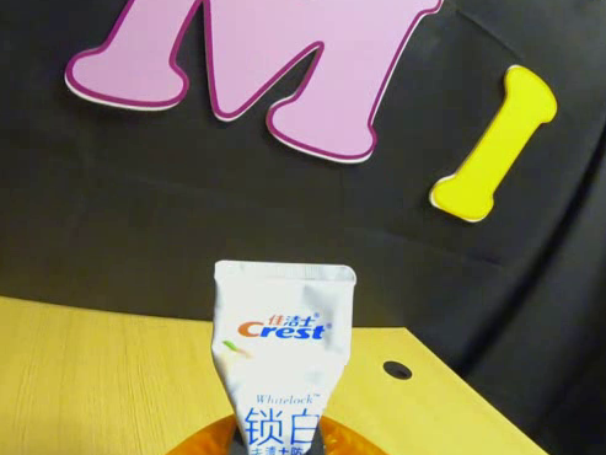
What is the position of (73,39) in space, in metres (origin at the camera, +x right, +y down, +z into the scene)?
(-0.204, -0.198, 0.275)

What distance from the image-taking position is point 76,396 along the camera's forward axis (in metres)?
0.32

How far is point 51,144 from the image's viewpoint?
0.33 meters

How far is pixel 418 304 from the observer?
703 mm

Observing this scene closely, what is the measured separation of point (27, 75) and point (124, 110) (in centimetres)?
10.9

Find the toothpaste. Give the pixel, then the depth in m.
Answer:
(282, 347), 0.127 m

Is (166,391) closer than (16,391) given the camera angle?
No

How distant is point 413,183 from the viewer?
535 millimetres

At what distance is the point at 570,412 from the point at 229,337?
94.1 centimetres

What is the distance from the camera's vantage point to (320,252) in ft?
1.78

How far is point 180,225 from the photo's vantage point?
17.37 inches

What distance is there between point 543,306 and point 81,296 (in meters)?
0.88

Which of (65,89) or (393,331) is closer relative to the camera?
(65,89)

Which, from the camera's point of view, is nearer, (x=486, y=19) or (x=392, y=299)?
(x=486, y=19)

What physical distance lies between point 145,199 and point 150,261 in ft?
0.32

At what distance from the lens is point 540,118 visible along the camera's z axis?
1.825 ft

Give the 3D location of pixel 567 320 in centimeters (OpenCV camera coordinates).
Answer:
(59.5, 22.4, 71.5)

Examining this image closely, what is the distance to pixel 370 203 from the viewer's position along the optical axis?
20.65 inches
